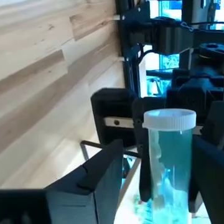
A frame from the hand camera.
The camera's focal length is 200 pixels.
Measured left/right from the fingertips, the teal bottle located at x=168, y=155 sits 0.1 inches right.
